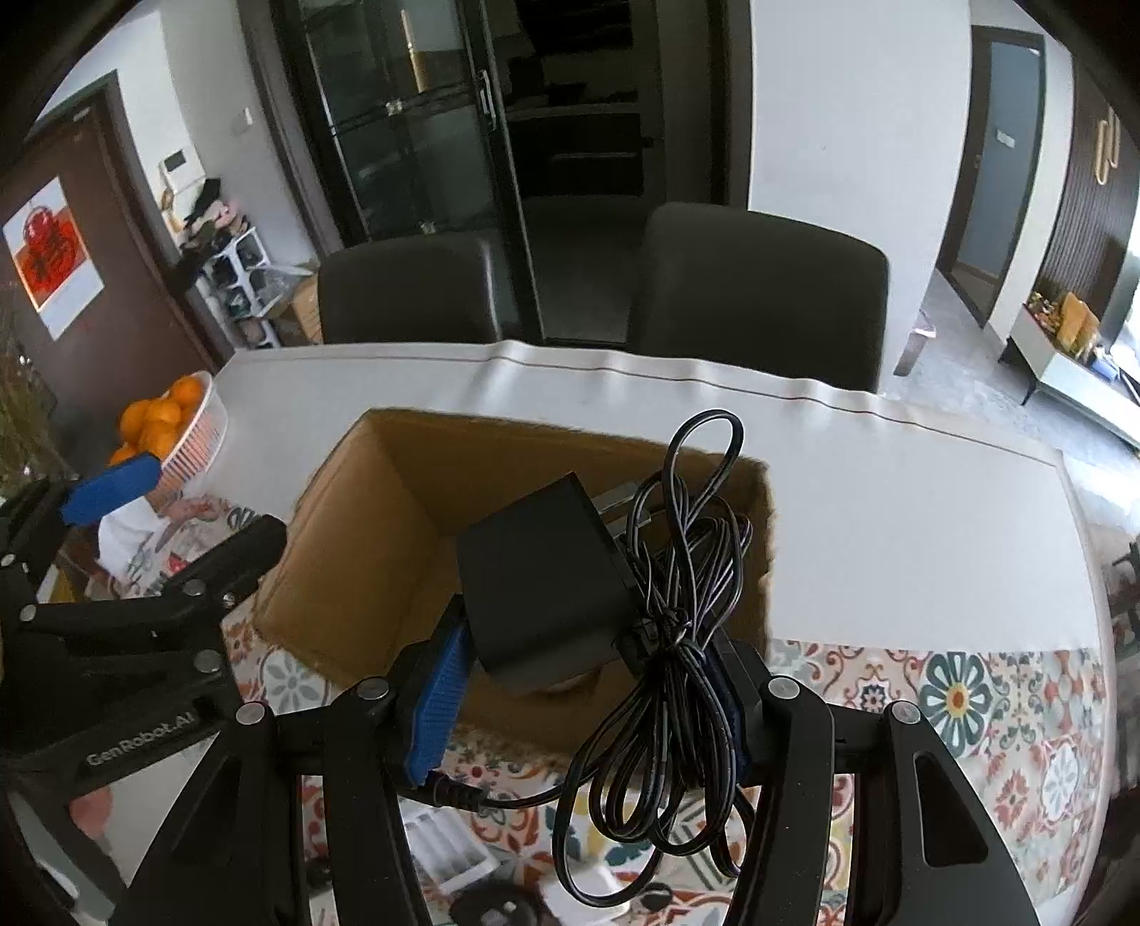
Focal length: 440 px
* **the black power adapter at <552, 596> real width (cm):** 4.1
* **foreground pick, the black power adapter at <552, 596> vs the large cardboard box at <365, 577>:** black power adapter
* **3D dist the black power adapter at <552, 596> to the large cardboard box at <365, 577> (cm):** 21.8
